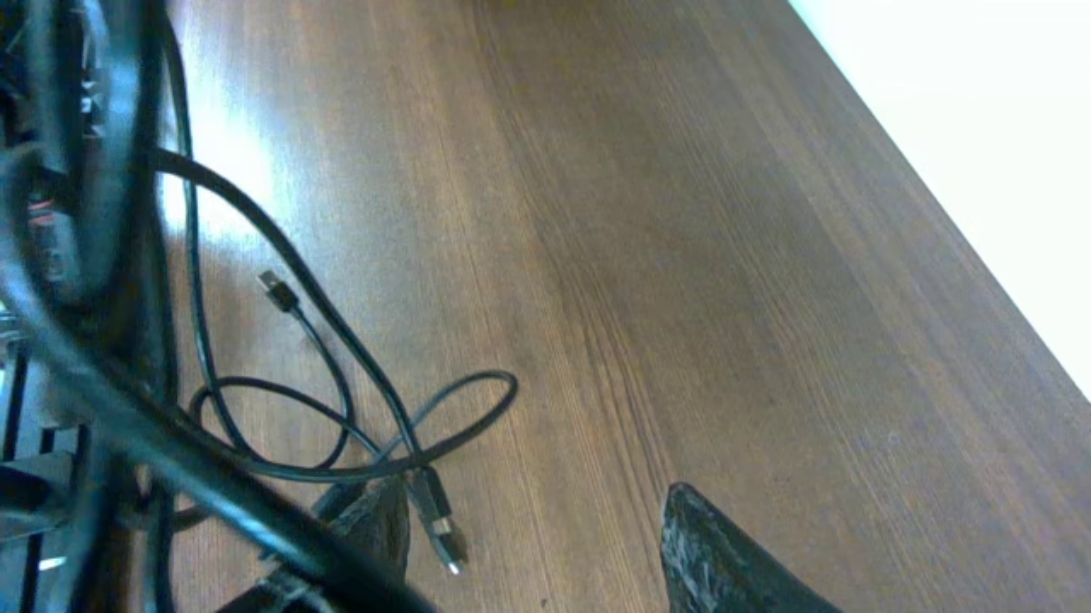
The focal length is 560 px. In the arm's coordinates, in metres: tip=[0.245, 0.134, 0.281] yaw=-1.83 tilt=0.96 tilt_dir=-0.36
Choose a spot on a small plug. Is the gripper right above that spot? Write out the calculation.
Small plug: pixel (278, 292)
Spot straight below the gripper: (474, 590)
Gap right in the image ≈ -0.166 m
Gap up in the image ≈ 0.205 m
Image right, in the arm's axes = (cos(yaw), sin(yaw)) = (cos(-1.83), sin(-1.83)) = (-0.256, -0.967)
Image up, in the arm's axes = (-sin(yaw), cos(yaw)) = (0.967, -0.256)
Move = gap right * image right + gap up * image up = -0.166 * (-0.256, -0.967) + 0.205 * (0.967, -0.256) = (0.241, 0.108) m
New position = tip + move = (0.245, 0.134) + (0.241, 0.108) = (0.486, 0.242) m
Distance to move = sqrt(0.241^2 + 0.108^2) = 0.264 m
Lined up (within 0.02 m)? 0.264 >= 0.02, so no
